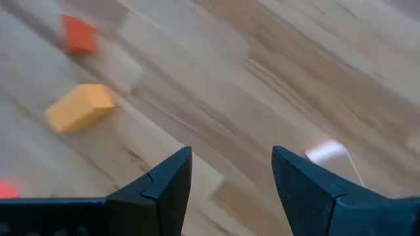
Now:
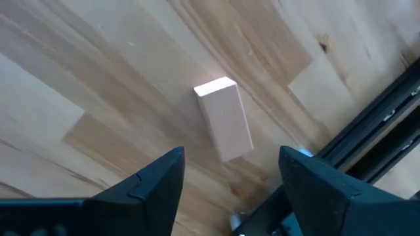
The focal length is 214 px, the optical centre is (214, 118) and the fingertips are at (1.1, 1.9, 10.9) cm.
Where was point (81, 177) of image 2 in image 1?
[222, 230]
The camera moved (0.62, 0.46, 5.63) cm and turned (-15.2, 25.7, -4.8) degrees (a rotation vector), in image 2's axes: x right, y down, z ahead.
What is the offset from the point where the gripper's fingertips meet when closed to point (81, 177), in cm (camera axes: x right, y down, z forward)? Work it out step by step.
Same point in image 1: (222, 230)
Lens distortion: small
With the camera's turn undone = (222, 230) rotated by (15.2, -25.7, 4.8) degrees = (117, 168)
Disparity in x = 117 - 81 = 36 px
Pixels from centre = 117 - 214 = -97 px
Depth = (focal length × move right - pixels from centre × move ahead) / disparity = (214 × 0.62 - (-97) × 5.63) / 36 = (132.68 - (-546.11)) / 36 = 678.79 / 36 = 18.9 cm
Right of the camera ≈ -11.9 cm
Down from the camera ≈ 5.4 cm
From the fingertips = (right, down, depth) - fingertips = (-11.9, 5.4, 18.9) - (1.1, 1.9, 10.9) = (-13.0, 3.5, 8.0) cm
Between the fingers? no
